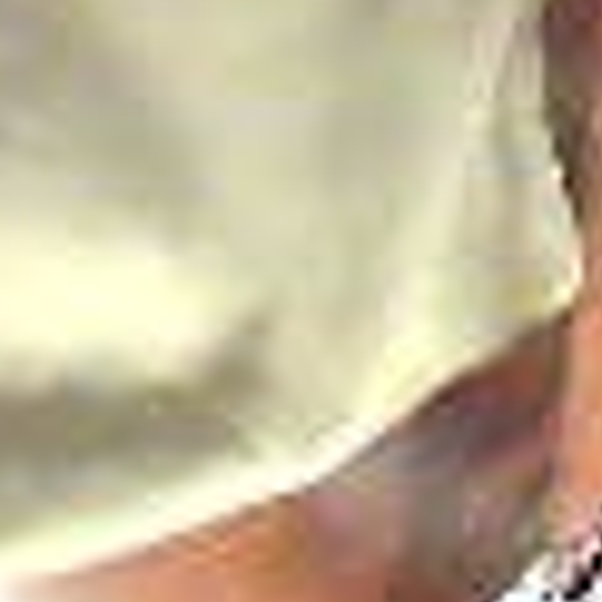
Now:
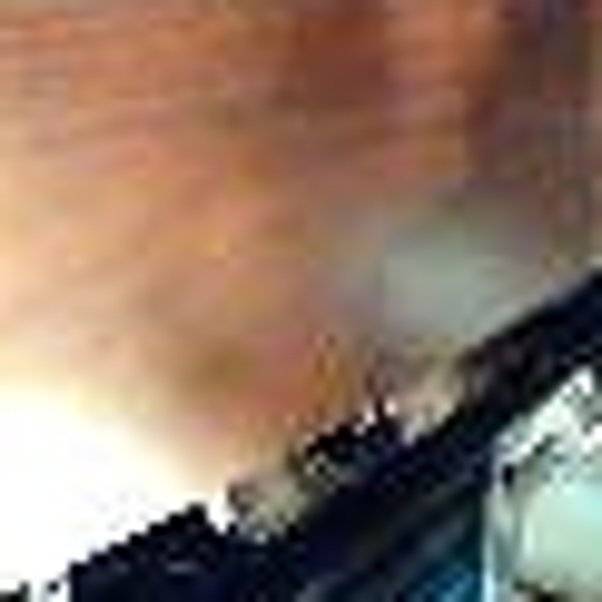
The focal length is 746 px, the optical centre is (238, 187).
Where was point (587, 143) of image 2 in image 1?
[545, 469]
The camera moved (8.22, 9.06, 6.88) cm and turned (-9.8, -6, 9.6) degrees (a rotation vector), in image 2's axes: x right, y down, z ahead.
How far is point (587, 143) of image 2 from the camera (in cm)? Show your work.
Same point in image 1: (545, 469)
Lens distortion: too large to triangulate
Depth ~ 37.5 cm
